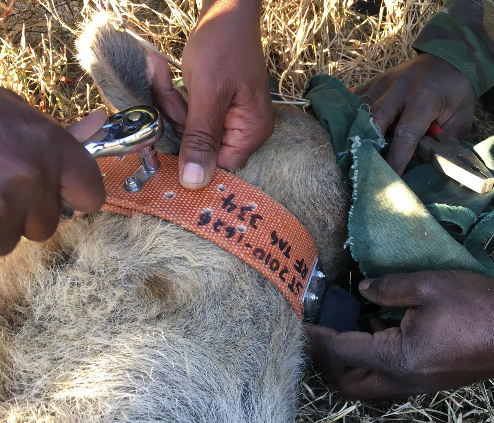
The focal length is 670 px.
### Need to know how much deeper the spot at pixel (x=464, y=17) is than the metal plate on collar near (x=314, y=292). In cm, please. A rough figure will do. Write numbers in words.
Fifteen centimetres

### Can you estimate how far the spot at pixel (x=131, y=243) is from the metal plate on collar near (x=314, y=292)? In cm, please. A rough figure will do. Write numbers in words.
Thirteen centimetres

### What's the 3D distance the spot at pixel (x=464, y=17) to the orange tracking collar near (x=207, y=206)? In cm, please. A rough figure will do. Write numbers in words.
Thirty-four centimetres

